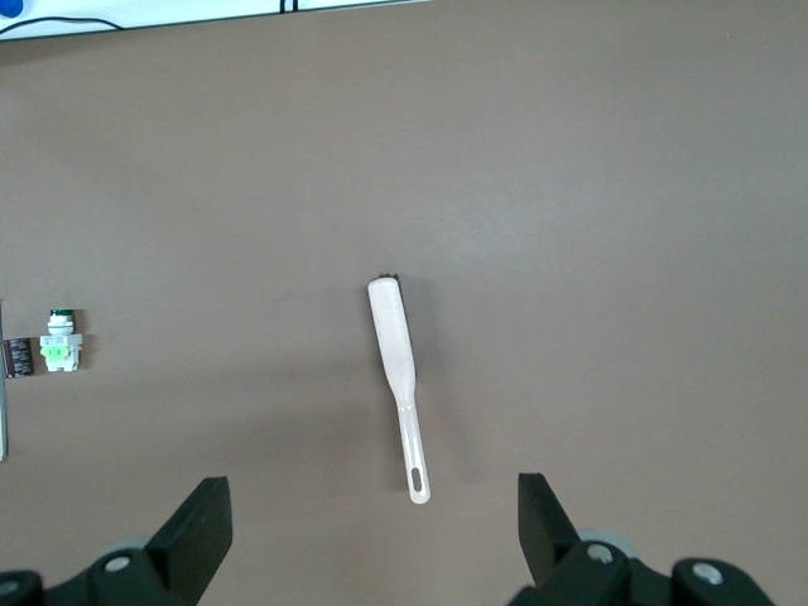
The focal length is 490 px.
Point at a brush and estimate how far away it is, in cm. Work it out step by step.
Position in the image: (398, 380)
Opposite edges: (381, 276), (426, 503)
Apparent size = sqrt((426 - 381)**2 + (503 - 276)**2) = 231 px
Real size ~ 28.6 cm
Distance from the camera = focal length * real size / apparent size = 490 * 28.6 / 231 = 60.7 cm
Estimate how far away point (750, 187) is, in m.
0.626
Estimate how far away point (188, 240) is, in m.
0.656
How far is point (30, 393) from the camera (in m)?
0.675
